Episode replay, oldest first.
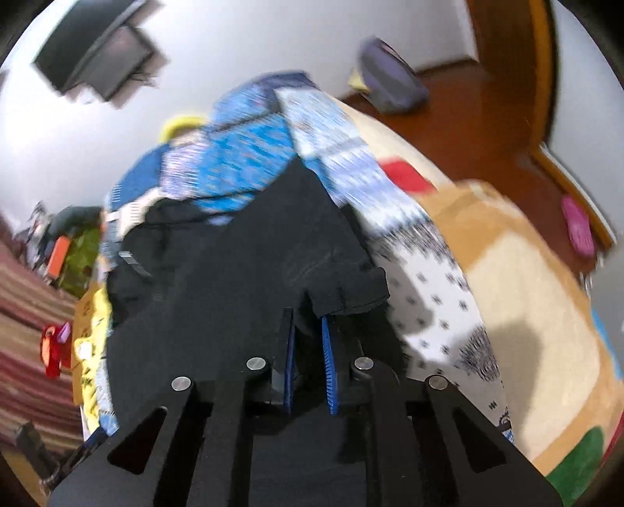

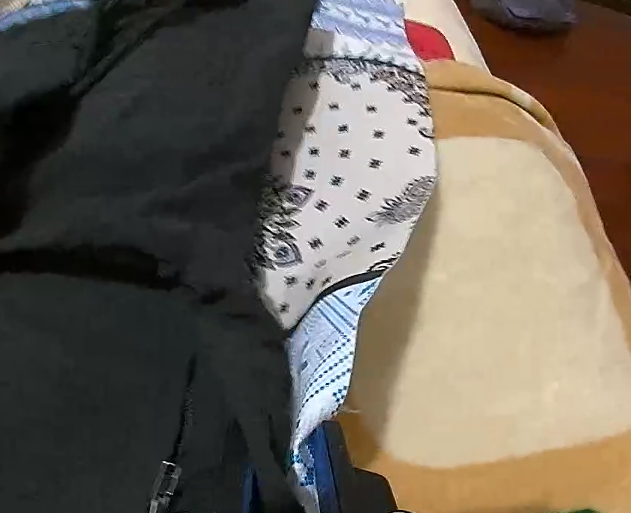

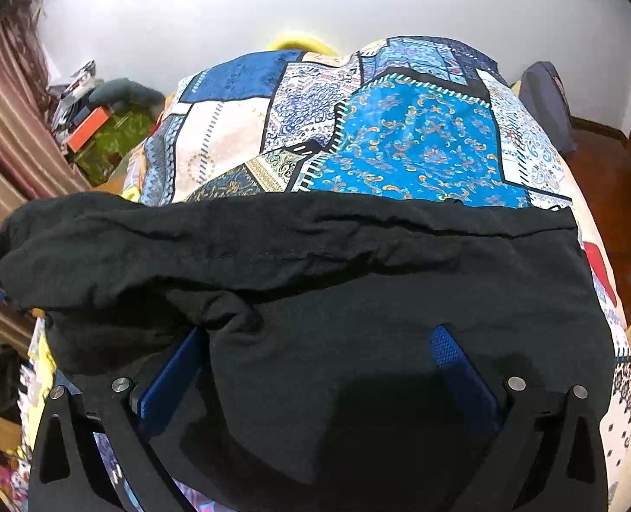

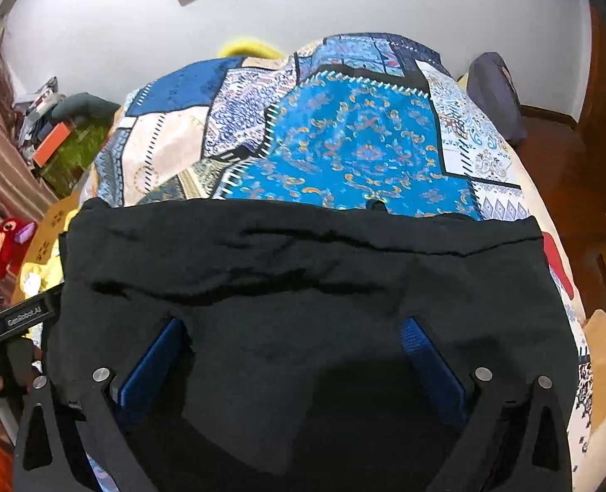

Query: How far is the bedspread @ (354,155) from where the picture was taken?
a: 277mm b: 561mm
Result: a
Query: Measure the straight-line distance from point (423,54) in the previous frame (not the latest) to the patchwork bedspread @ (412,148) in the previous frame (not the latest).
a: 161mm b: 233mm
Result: b
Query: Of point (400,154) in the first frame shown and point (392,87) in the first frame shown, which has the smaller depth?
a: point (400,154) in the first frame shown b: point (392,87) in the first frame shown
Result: a
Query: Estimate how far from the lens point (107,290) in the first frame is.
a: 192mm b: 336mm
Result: b
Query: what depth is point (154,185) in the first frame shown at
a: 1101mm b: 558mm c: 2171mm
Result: b
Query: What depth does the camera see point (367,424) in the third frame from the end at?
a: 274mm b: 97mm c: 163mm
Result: c
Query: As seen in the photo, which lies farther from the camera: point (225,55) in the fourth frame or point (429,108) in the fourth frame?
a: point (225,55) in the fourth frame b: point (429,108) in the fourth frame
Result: a
